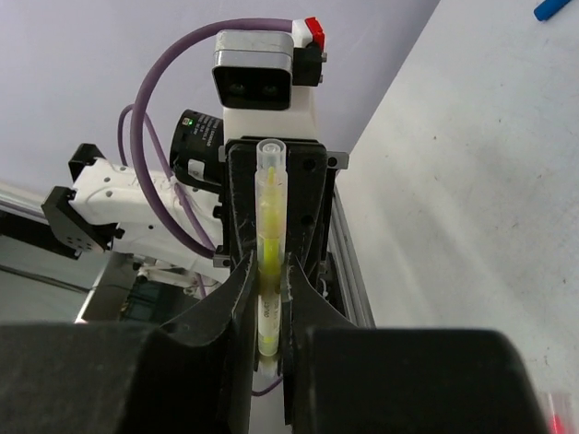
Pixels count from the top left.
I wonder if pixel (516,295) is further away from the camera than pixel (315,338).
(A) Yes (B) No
A
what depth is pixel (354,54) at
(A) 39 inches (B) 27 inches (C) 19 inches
B
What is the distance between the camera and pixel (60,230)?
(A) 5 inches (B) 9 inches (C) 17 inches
C
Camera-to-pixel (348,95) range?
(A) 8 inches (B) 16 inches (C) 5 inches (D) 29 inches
D
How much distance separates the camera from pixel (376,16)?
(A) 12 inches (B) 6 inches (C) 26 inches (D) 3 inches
C
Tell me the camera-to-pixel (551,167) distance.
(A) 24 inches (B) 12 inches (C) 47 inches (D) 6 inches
B
